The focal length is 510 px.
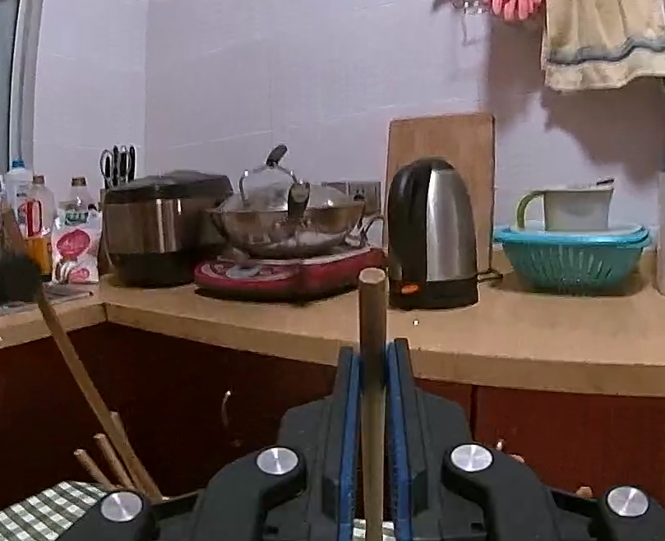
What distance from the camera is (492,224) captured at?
3.430 ft

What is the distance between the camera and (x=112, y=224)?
105.6 centimetres

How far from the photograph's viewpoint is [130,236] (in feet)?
3.404

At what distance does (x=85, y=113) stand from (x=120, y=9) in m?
0.407

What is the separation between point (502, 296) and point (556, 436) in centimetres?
33.4

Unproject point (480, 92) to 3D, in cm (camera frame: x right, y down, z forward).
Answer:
(33.5, -40.5, 106.6)

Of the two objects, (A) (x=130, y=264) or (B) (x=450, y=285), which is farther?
(A) (x=130, y=264)

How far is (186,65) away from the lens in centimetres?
151.6

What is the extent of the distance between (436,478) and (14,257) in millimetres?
191

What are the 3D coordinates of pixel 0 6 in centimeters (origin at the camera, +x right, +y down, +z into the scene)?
(-117.2, -87.0, 128.1)

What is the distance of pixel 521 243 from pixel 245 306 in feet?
1.593

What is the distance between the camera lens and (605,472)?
1.684 ft

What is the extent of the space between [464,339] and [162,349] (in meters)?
0.541

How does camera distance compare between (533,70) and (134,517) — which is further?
(533,70)

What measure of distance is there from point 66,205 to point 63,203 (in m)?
0.021

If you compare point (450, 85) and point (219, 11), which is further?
point (219, 11)

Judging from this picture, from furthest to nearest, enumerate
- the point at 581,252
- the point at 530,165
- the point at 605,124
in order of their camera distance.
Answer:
the point at 530,165 > the point at 605,124 > the point at 581,252

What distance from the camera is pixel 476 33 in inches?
41.20

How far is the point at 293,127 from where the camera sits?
1.333m

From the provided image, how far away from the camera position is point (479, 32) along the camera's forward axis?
104.1cm

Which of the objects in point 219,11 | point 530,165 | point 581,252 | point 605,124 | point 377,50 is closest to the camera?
point 581,252

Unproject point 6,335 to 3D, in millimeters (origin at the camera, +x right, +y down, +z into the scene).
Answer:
(-571, 123, 745)

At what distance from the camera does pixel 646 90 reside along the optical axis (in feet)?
2.861
